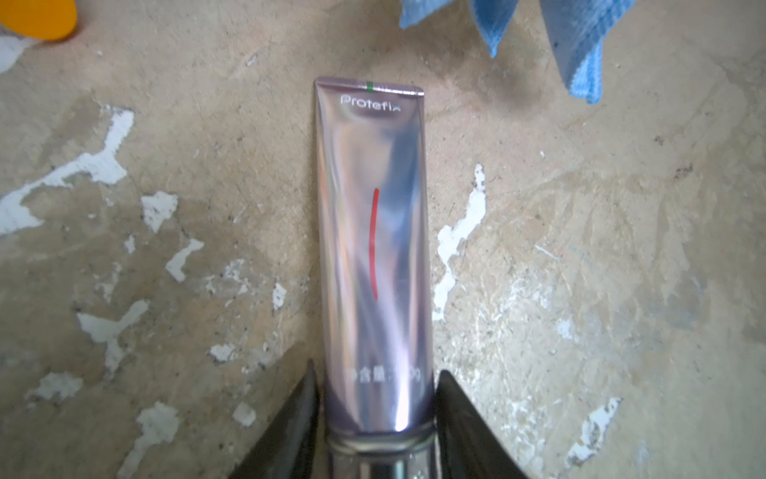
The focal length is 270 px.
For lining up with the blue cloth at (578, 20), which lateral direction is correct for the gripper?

Right.

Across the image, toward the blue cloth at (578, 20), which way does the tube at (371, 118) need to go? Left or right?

Right.

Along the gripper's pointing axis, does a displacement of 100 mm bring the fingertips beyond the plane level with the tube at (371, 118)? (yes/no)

Yes.

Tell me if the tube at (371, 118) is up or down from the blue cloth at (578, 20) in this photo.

Down.

